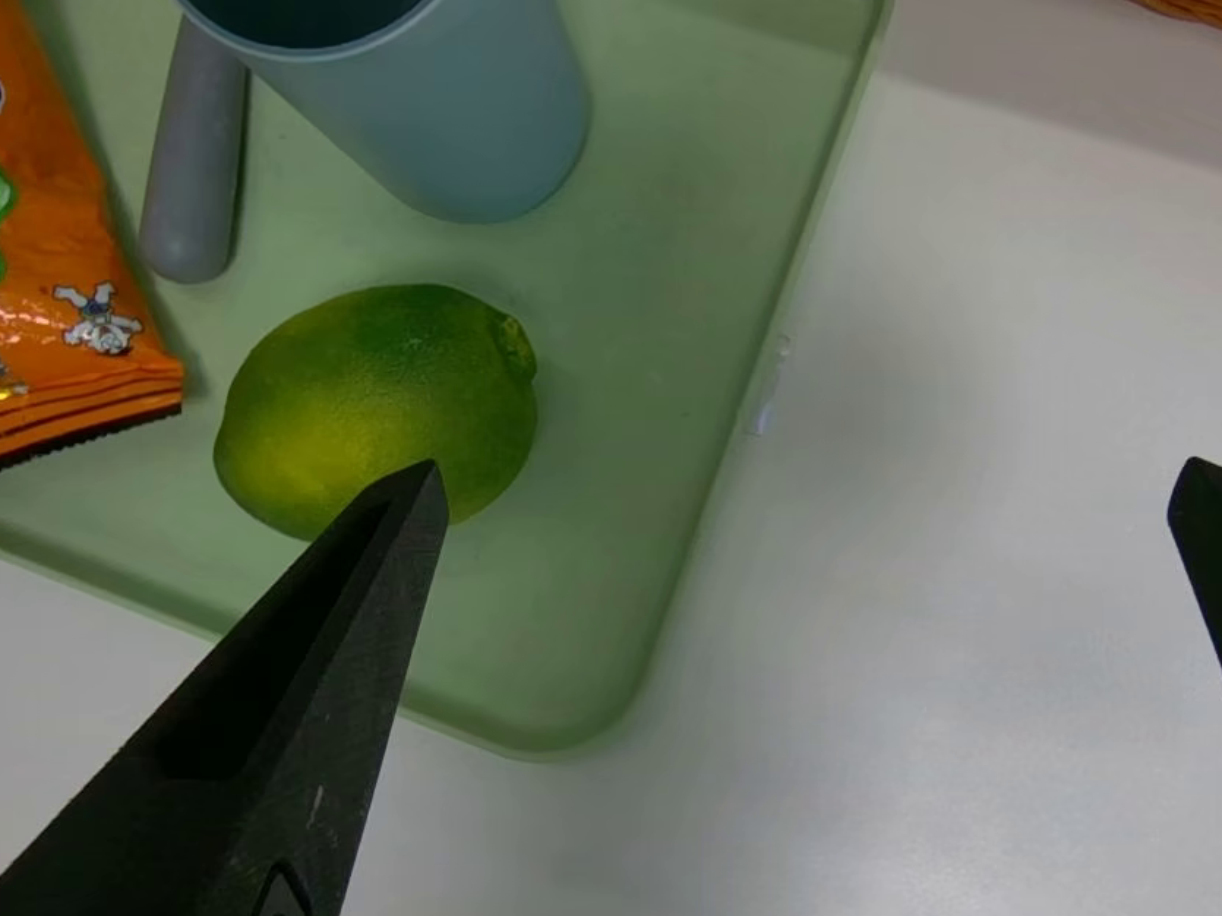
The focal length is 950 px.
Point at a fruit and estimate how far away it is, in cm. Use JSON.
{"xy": [381, 400], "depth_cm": 22.6}
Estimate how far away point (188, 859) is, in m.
0.06
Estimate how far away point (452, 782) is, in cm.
28.1
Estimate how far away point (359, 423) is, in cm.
22.6
